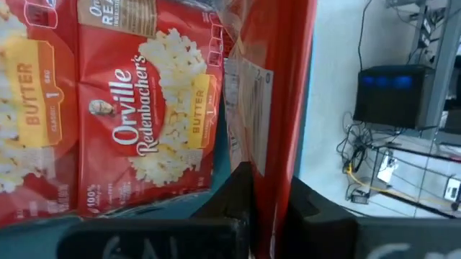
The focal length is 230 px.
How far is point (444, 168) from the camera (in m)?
2.38
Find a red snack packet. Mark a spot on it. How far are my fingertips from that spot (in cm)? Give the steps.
Where the fingertips would meet: at (253, 170), depth ≈ 10.9 cm
Red snack packet: at (151, 40), depth ≈ 15.9 cm
Ahead = object depth - fingertip depth = 15.9 - 10.9 = 5.0 cm
Right of the fingertips ≈ -6.5 cm
Down from the fingertips ≈ -8.0 cm
Total distance = √(ahead² + right² + down²) = √(5.0² + (-6.5)² + (-8.0)²) = 11.5 cm
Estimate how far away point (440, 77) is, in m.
1.55
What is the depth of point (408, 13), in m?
1.94
